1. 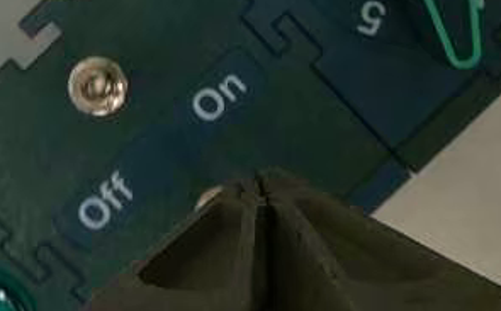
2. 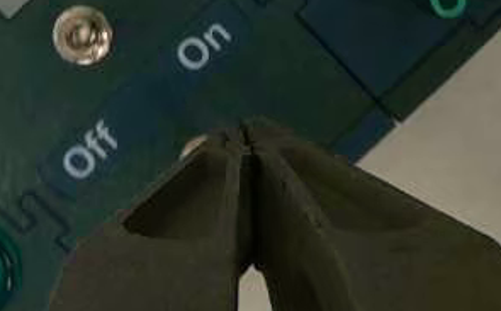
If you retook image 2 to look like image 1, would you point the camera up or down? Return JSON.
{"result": "up"}

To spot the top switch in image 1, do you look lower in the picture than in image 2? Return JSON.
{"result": "yes"}

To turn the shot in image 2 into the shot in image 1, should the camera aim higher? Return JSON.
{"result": "yes"}

